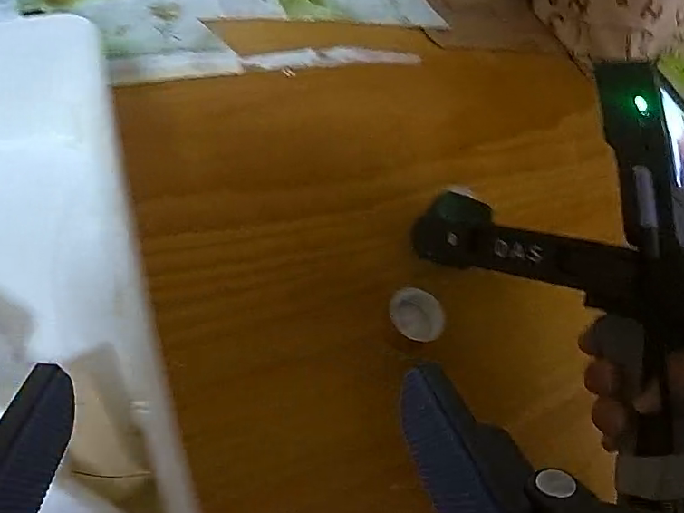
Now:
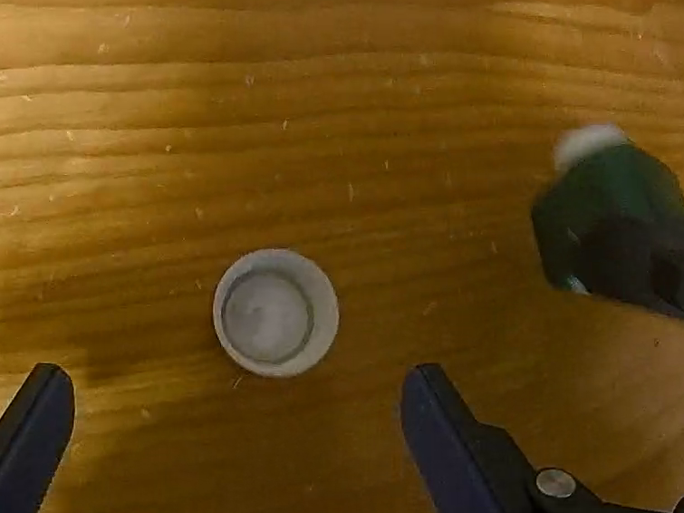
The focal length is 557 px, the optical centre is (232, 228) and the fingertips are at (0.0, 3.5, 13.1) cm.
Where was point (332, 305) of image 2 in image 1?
[439, 316]
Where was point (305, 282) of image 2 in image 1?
[424, 306]
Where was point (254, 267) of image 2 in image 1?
[402, 300]
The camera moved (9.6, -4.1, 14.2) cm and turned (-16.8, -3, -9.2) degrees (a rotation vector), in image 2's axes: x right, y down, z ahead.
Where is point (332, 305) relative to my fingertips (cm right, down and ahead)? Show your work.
Match in image 1: (439, 316)
Lens distortion: too large to triangulate
Depth: about 14.1 cm
Right of the camera = (x - centre x) * depth / focal length = (332 - 232) * 14.1 / 557 = 2.5 cm
Down from the camera = (y - centre y) * depth / focal length = (305 - 228) * 14.1 / 557 = 1.9 cm
From the fingertips = (right, down, depth) - fingertips = (2.5, 1.9, 14.1) - (0.0, 3.5, 13.1) = (2.5, -1.6, 1.0) cm
Would the fingertips close on that exact spot? maybe
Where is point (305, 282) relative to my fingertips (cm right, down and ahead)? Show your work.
Match in image 1: (424, 306)
Lens distortion: too large to triangulate
Depth: about 14.2 cm
Right of the camera = (x - centre x) * depth / focal length = (305 - 232) * 14.2 / 557 = 1.9 cm
Down from the camera = (y - centre y) * depth / focal length = (282 - 228) * 14.2 / 557 = 1.4 cm
From the fingertips = (right, down, depth) - fingertips = (1.9, 1.4, 14.2) - (0.0, 3.5, 13.1) = (1.9, -2.1, 1.1) cm
Would the fingertips close on that exact spot? no
